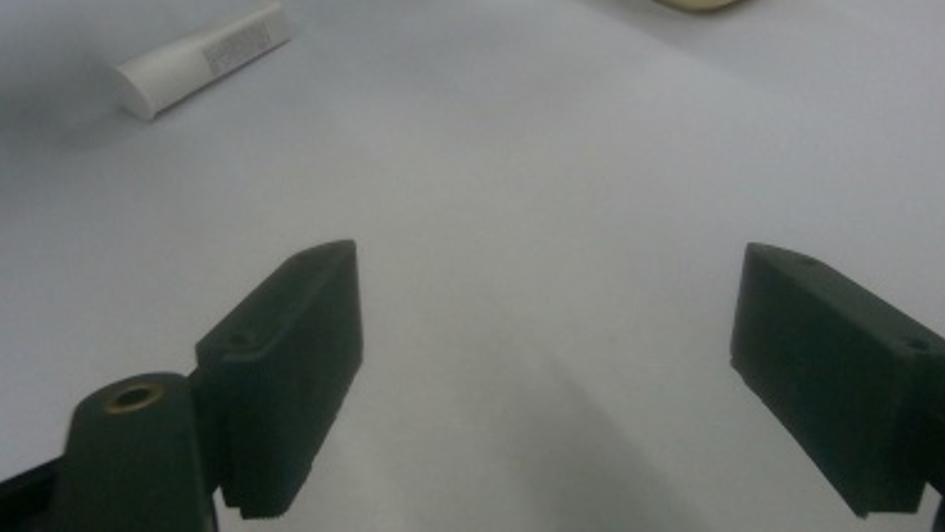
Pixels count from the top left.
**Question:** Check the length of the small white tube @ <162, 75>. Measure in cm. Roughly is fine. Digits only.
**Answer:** 9

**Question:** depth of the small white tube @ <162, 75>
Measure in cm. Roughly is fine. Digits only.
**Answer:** 24

